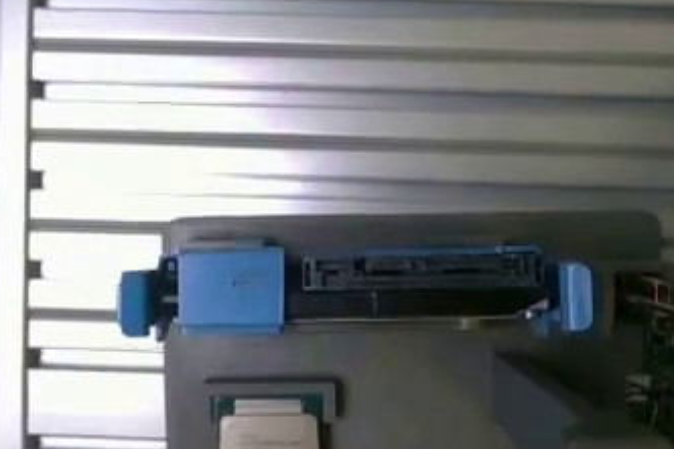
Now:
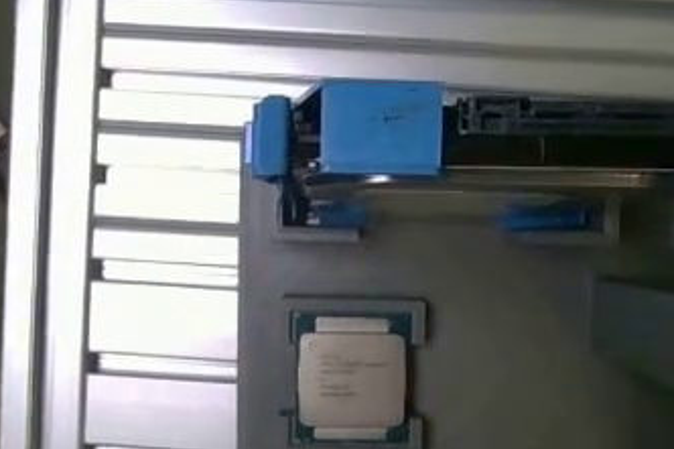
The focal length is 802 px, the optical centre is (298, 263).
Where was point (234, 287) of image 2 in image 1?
[161, 369]
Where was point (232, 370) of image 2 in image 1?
[162, 446]
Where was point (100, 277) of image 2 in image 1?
[37, 364]
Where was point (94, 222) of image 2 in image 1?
[29, 314]
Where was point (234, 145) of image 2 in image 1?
[154, 237]
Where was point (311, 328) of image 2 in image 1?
[231, 410]
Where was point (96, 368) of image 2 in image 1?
out of view
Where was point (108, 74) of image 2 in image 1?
[38, 175]
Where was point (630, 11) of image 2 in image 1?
[520, 103]
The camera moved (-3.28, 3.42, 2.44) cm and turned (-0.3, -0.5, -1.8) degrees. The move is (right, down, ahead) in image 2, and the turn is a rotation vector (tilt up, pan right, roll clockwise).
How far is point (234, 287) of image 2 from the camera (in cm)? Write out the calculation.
Same point in image 1: (161, 369)
Lens distortion: small
With the camera's turn undone = (161, 369) rotated by (0.3, 0.5, 1.8) degrees = (165, 360)
Parallax in y = 360 - 287 = 73 px
Pixels from centre = 360 - 263 = 97 px
Depth = (focal length · move down - pixels from centre · move ahead) / parallax = (802 · 3.42 - 97 · 2.44) / 73 = (2742.84 - 236.68) / 73 = 2506.16 / 73 = 34.3 cm
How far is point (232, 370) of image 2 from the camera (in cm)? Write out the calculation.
Same point in image 1: (162, 446)
Lens distortion: small
With the camera's turn undone = (162, 446) rotated by (0.3, 0.5, 1.8) degrees = (164, 437)
Parallax in x = 164 - 232 = -68 px
Pixels from centre = 164 - 298 = -134 px
Depth = (focal length · move right - pixels from centre · move ahead) / parallax = (802 · (-3.28) - (-134) · 2.44) / (-68) = (-2630.56 - (-326.96)) / (-68) = -2303.6 / (-68) = 33.9 cm
